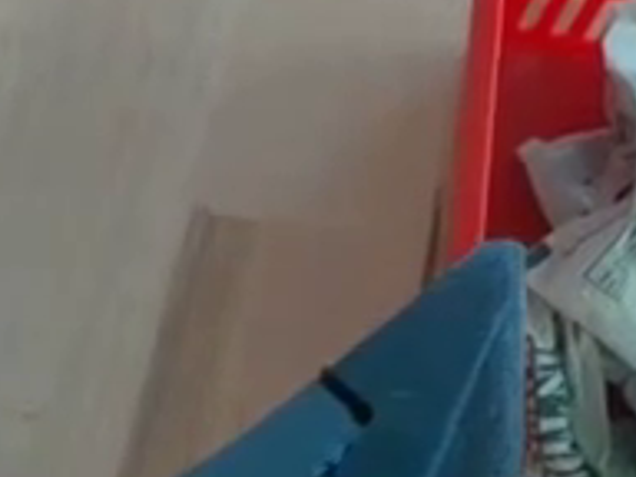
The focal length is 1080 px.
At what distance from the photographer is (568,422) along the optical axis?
0.579ft

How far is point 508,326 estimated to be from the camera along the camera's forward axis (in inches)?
3.36

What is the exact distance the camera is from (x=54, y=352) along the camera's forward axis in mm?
197

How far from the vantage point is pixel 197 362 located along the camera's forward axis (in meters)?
0.199

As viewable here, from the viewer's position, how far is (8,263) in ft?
0.657

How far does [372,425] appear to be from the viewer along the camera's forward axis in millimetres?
70

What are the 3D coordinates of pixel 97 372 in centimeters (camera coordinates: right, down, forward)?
(-3.5, 2.2, 19.7)

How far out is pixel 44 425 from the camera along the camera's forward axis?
195 mm

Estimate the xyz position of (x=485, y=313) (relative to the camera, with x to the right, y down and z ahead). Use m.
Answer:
(0.013, 0.006, 0.087)

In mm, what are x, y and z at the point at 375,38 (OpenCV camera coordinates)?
(12, -40, 218)

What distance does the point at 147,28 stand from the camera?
21.3cm

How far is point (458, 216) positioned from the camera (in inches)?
6.01

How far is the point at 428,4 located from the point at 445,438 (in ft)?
0.544

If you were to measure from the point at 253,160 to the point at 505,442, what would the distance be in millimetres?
128

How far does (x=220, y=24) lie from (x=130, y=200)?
0.038m
